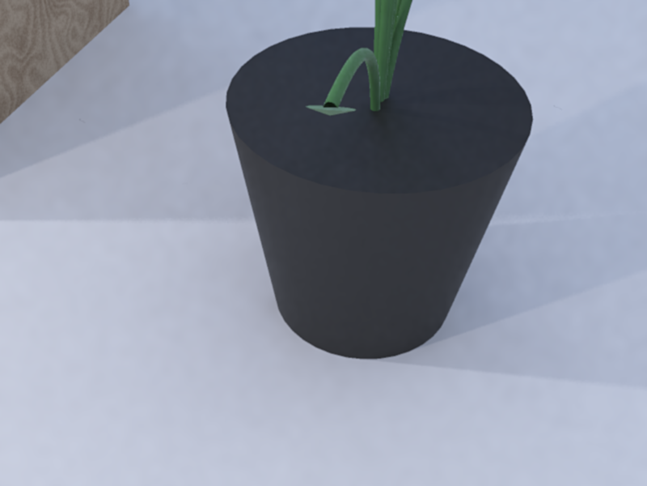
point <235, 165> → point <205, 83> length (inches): 3.8
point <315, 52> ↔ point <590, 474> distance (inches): 8.3
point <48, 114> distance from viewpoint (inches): 20.1
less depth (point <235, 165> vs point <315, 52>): point <315, 52>
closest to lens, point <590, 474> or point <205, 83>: point <590, 474>
